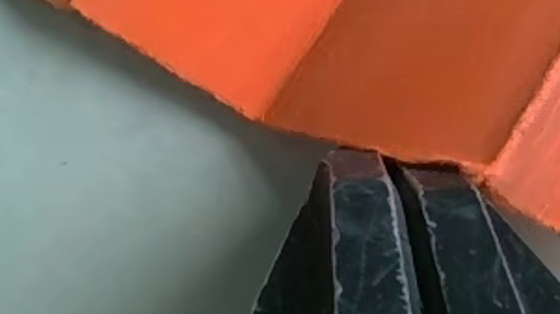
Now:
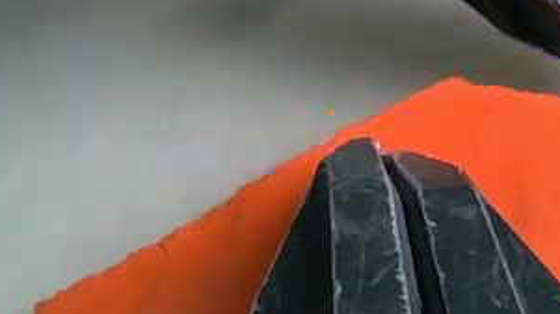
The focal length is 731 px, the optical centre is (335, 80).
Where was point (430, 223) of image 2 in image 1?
on the gripper
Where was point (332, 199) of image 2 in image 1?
on the gripper
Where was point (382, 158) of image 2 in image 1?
on the gripper
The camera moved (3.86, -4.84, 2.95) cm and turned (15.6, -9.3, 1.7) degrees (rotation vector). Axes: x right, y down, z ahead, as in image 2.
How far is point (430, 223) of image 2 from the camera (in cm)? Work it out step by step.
In image 1: it moves with the camera, so can't triangulate
Estimated depth ≈ 7.4 cm
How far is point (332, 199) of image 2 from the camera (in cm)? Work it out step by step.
In image 1: it moves with the camera, so can't triangulate
Estimated depth ≈ 7.7 cm
